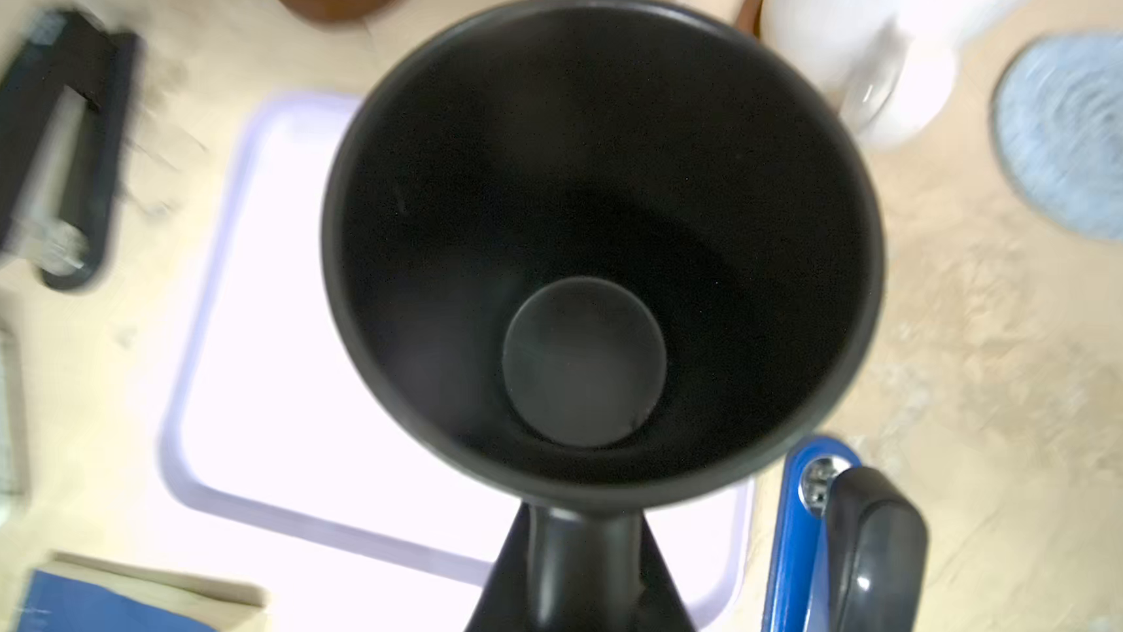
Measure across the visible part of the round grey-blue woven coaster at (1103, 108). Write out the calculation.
Actual size ≈ 10.3 cm
Edges: (1103, 34), (1103, 238)
Apparent size = 238 - 34 = 204 px
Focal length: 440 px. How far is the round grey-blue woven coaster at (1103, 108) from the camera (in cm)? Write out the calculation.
Depth = focal length · actual size / apparent size = 440 · 10.3 / 204 = 22.2 cm
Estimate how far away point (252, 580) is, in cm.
23.3
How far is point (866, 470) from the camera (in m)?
0.180
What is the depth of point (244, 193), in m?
0.259
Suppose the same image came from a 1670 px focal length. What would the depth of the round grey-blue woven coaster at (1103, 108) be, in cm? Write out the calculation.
Depth = focal length · actual size / apparent size = 1670 · 10.3 / 204 = 84.3 cm
